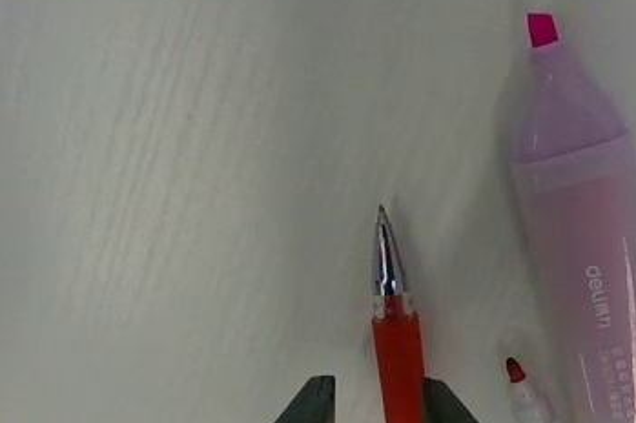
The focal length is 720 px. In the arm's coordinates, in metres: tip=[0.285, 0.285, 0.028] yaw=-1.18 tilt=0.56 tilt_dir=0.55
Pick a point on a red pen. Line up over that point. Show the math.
Red pen: pixel (396, 318)
Where the gripper would land: (381, 375)
Error right in the picture ≈ 0.003 m
Error up in the picture ≈ 0.014 m
Picture right, in the arm's axes = (cos(yaw), sin(yaw)) = (cos(-1.18), sin(-1.18)) = (0.381, -0.925)
Picture up, in the arm's axes = (-sin(yaw), cos(yaw)) = (0.925, 0.381)
Move = error right × picture right + error up × picture up = 0.003 × (0.381, -0.925) + 0.014 × (0.925, 0.381) = (0.014, 0.003) m
Goal = tip + move = (0.285, 0.285) + (0.014, 0.003) = (0.299, 0.288) m
Length of the move = √(0.014² + 0.003²) = 0.014 m
Lined up before the move (within 0.02 m)? 0.014 < 0.02, so yes
